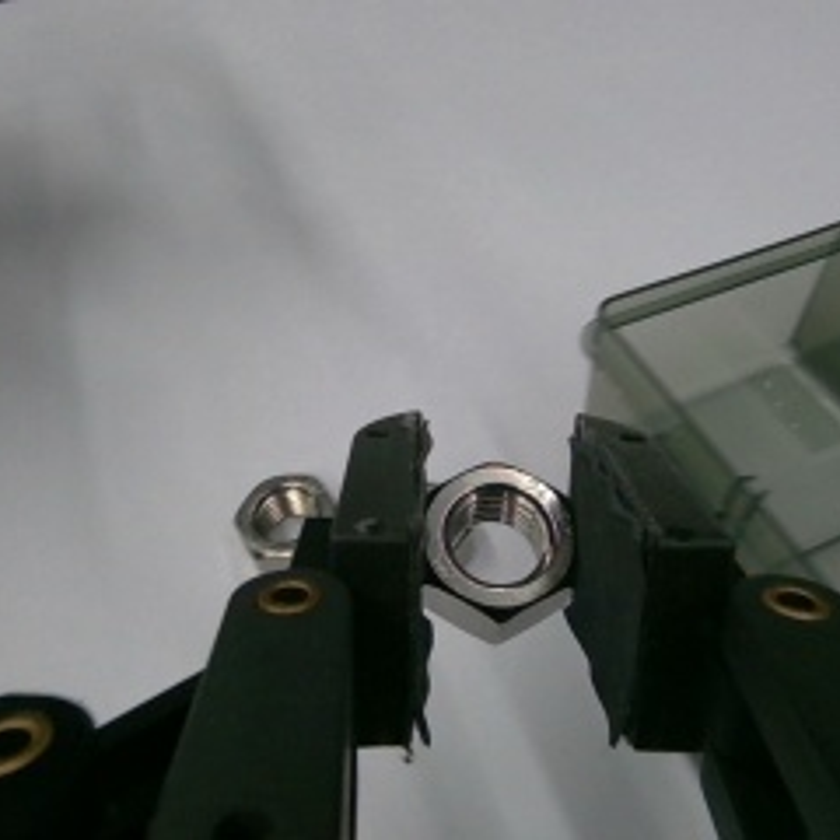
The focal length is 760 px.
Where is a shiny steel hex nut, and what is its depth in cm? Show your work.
Location: (292, 498)
Endpoints: (249, 548), (316, 481)
Apparent size = √((316 - 249)² + (548 - 481)²) = 95 px
Physical size ≈ 2.0 cm
Distance = focal length × physical size / apparent size = 760 × 2.0 / 95 = 16.0 cm
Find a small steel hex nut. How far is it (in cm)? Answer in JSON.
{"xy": [498, 495], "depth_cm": 10.3}
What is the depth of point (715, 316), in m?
0.17
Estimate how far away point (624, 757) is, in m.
0.14
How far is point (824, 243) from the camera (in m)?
0.16
